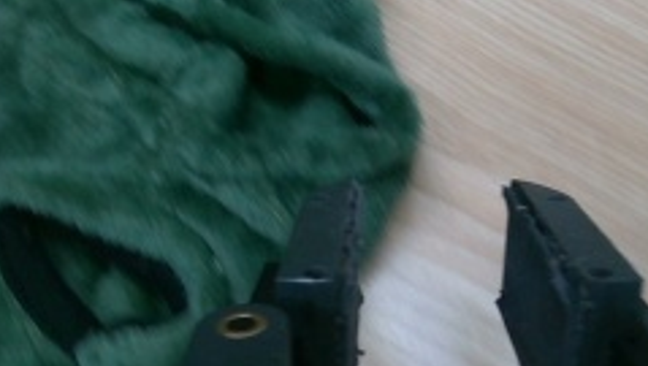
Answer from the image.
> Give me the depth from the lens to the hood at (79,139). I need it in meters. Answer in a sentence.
The camera is separated from the hood at (79,139) by 0.164 m.
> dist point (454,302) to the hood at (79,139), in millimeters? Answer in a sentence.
The straight-line distance between point (454,302) and the hood at (79,139) is 107 mm.
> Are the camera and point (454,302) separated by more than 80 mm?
Yes.
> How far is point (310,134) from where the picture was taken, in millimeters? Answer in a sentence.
The z-distance from the camera to point (310,134) is 153 mm.
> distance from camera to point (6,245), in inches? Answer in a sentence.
Measured from the camera, point (6,245) is 5.6 in away.
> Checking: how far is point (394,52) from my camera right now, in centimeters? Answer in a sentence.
Seen from the camera, point (394,52) lies at a depth of 17.9 cm.
